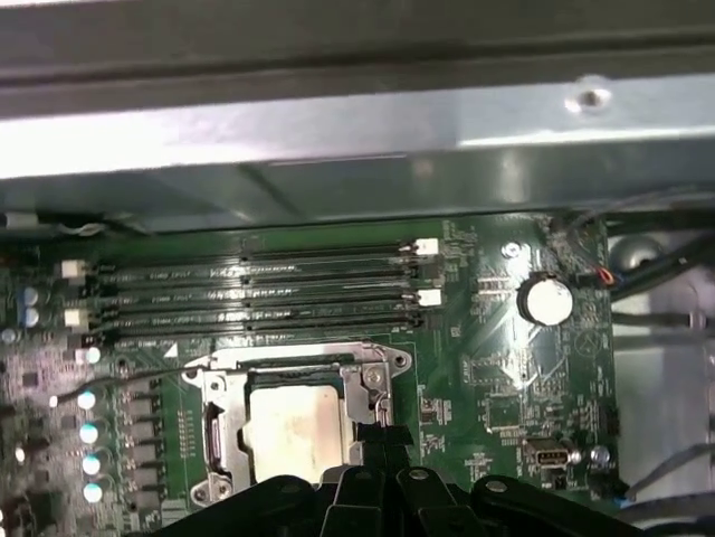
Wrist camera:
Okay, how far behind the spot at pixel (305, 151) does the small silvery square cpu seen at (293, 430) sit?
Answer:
14.2 cm
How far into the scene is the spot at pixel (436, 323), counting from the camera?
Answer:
20.1 cm
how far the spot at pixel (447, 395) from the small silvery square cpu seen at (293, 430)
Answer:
7.1 cm
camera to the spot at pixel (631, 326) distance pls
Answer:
21.5 cm
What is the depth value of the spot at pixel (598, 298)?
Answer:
20.1 cm
